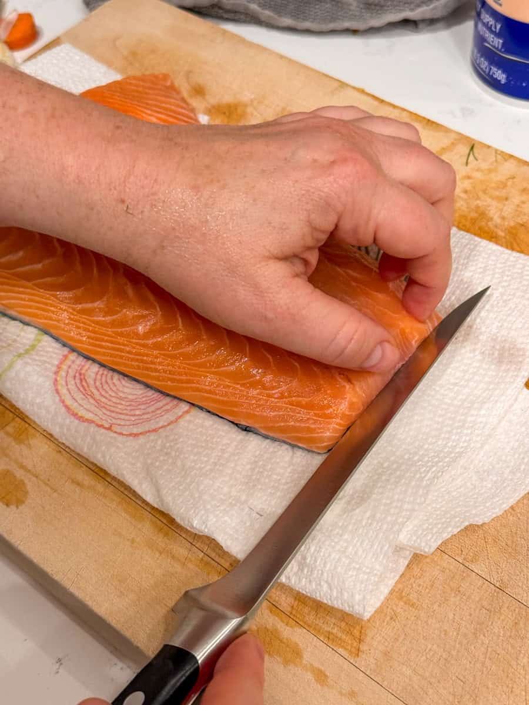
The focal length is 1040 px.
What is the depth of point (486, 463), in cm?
42.9
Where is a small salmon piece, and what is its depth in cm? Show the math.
Position in the image: (146, 98)
Edge pixels: (81, 93), (195, 113)
Size in pixels = √((195 − 81)² + (113 − 93)²) = 116 px
Physical size ≈ 5.8 cm
Distance = focal length × physical size ÷ size in pixels = 1040 × 5.8 ÷ 116 = 52.0 cm
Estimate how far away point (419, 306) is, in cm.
44.4
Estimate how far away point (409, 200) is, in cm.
39.9
